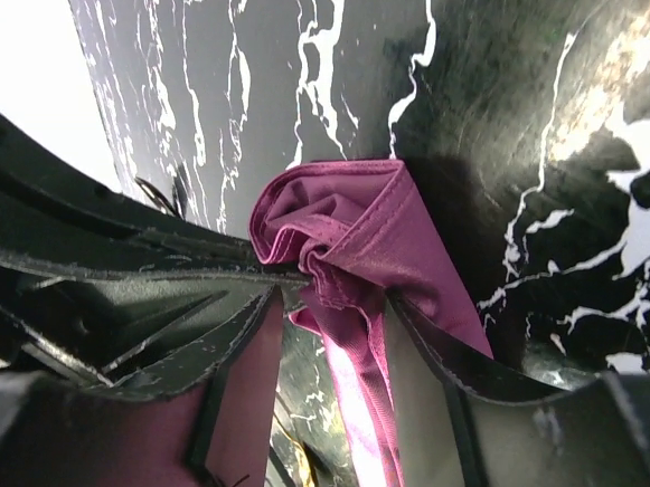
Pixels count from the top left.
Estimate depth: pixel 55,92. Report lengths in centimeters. Around 52.3 cm.
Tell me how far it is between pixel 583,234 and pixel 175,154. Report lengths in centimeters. About 29.0 cm.
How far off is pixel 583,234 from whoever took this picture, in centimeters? Maybe 9.1 cm.
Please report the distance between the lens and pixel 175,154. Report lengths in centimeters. The depth is 32.2 cm.
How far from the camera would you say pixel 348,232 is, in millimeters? Roughly 118 mm.
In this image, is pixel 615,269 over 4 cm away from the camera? Yep
